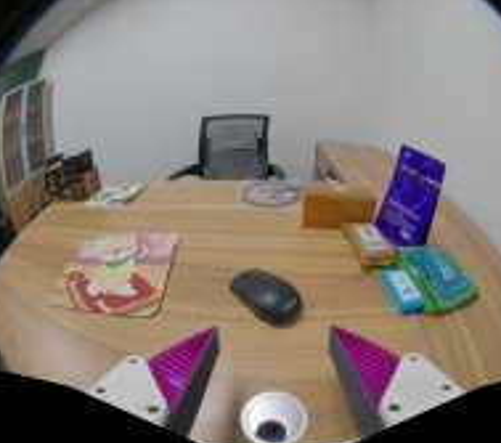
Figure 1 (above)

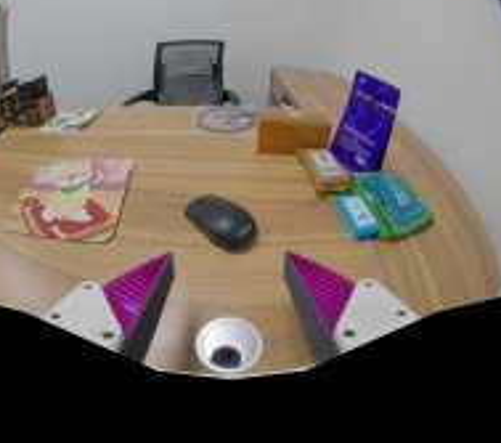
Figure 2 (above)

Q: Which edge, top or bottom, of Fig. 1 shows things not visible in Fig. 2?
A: top
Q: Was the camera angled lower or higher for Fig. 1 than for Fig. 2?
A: higher
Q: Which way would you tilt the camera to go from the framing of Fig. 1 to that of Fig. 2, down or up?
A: down
